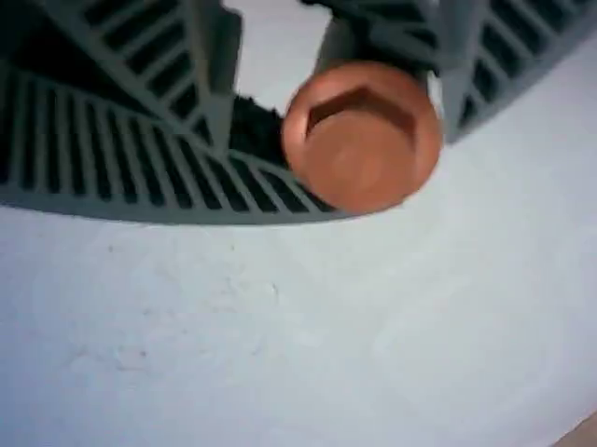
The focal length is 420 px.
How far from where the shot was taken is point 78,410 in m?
0.221

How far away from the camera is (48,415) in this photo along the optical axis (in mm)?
219

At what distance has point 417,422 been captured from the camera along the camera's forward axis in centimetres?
22.6

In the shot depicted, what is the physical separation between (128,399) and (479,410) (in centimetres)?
18.8

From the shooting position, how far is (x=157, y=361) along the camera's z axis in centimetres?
23.1

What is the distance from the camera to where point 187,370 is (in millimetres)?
231

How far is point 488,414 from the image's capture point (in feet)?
0.752

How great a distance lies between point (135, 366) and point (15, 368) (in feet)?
0.207

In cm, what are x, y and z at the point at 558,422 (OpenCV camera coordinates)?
(14.7, 11.1, 23.0)

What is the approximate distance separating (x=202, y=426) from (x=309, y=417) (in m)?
0.056

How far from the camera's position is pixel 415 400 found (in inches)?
9.04

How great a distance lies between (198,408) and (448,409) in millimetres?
133

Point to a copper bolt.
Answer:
[363, 135]

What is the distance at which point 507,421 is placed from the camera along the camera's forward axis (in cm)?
22.9

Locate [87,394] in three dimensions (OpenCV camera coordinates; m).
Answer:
(-0.106, 0.093, 0.224)
